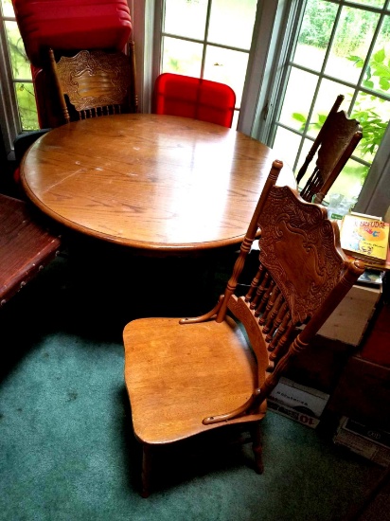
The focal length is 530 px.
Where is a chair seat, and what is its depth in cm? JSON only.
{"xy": [185, 375], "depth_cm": 163.3}
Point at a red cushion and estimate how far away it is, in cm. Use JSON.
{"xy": [194, 98], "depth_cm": 270.3}
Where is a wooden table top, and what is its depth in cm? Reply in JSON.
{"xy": [150, 180], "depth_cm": 199.6}
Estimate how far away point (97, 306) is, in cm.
235.0
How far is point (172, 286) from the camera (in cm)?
255.9
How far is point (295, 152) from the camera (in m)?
2.772
